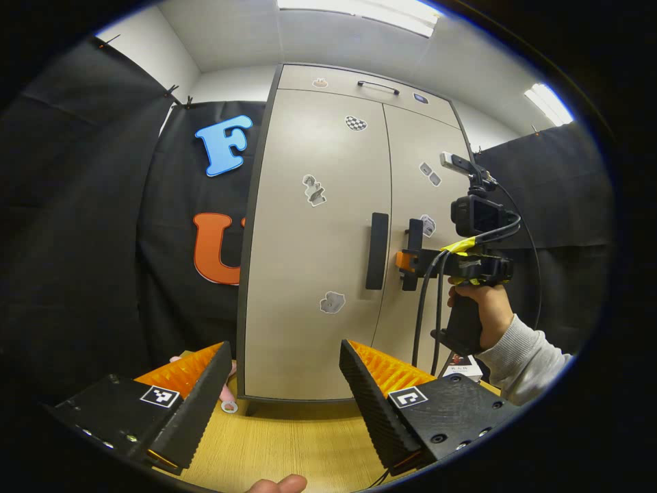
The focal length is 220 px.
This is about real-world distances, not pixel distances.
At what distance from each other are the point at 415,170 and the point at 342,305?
0.32 metres

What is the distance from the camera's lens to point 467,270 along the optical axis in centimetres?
19.5

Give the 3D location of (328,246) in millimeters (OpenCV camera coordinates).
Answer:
(1, 1, 366)

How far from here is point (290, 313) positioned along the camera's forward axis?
35.5cm

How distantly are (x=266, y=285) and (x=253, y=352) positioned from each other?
154 mm

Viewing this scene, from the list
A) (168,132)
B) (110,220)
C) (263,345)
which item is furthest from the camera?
(168,132)

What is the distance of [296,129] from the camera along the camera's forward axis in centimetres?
35.9

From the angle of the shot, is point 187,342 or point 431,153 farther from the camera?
point 187,342

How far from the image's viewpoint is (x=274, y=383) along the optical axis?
1.155 feet

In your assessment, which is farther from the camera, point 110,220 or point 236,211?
point 236,211

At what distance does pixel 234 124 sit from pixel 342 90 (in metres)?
0.66

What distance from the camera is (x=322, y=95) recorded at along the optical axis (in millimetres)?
371

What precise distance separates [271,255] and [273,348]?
0.20 metres

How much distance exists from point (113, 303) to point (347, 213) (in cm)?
84.5

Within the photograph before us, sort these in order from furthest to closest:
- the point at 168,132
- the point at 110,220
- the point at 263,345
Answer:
1. the point at 168,132
2. the point at 110,220
3. the point at 263,345

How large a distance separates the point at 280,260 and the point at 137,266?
0.74 meters

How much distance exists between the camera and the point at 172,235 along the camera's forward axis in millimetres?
700

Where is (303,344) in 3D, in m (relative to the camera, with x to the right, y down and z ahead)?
(-0.040, 0.203, 0.360)

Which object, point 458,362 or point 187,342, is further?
point 187,342

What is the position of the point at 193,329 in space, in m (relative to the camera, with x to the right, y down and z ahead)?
(-0.561, 0.405, 0.740)

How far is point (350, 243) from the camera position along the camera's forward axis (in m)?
0.37

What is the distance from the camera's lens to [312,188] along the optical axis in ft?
1.19

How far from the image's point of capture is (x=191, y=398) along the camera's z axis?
0.189 ft
